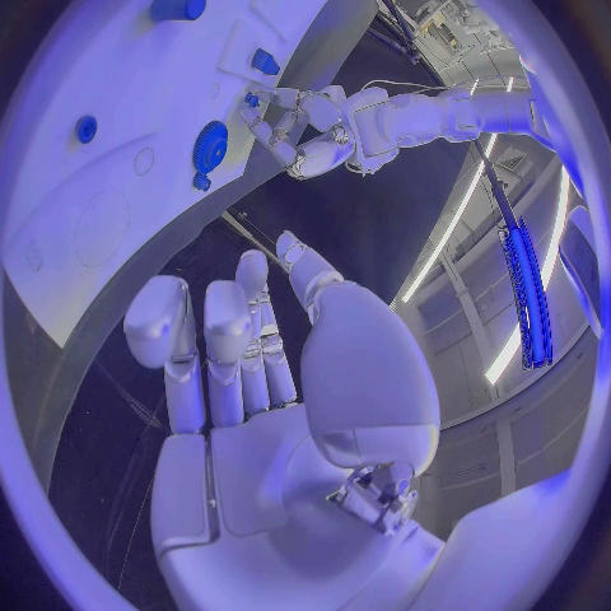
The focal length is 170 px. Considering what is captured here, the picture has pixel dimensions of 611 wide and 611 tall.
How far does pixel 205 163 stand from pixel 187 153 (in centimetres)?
2.6

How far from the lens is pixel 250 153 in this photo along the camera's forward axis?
306 mm

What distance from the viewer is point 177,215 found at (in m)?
0.198

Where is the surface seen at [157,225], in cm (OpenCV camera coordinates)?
(-18.6, -8.2, 17.0)

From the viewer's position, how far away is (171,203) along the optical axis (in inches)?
6.90

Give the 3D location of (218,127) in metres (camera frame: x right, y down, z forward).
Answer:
(-0.102, -0.177, 0.157)

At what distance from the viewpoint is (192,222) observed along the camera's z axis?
24.6cm

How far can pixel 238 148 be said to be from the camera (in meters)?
0.252

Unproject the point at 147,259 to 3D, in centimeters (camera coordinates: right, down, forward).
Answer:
(-20.9, -5.0, 17.7)

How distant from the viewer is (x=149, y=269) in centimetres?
18.7

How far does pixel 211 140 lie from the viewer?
0.520ft

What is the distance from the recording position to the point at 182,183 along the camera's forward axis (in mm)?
178

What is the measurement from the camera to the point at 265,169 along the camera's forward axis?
16.47 inches
